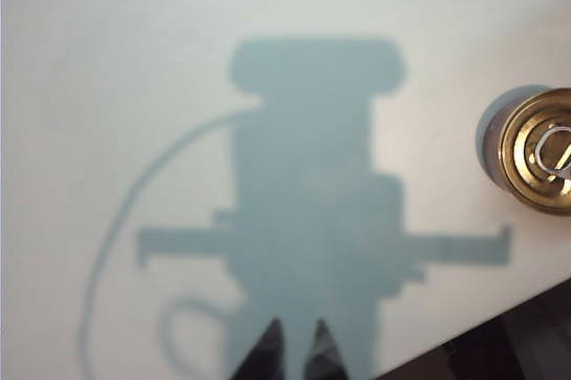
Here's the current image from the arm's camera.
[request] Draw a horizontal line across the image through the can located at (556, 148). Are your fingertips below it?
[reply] yes
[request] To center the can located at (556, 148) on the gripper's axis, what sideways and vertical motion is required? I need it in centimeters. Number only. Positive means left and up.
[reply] [-10.0, -2.1]
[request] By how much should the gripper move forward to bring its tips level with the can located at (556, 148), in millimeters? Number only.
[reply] 117
